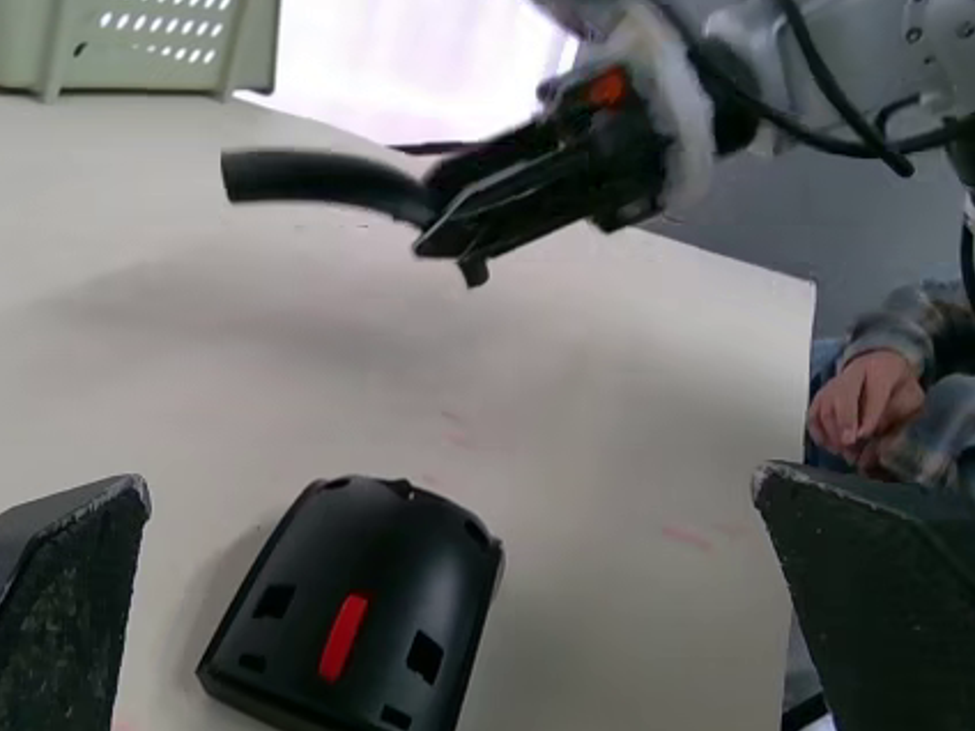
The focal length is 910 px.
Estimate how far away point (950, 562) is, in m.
0.069
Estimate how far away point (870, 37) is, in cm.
33.4
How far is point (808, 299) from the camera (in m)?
0.824
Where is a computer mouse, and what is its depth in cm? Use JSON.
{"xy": [346, 644], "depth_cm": 19.9}
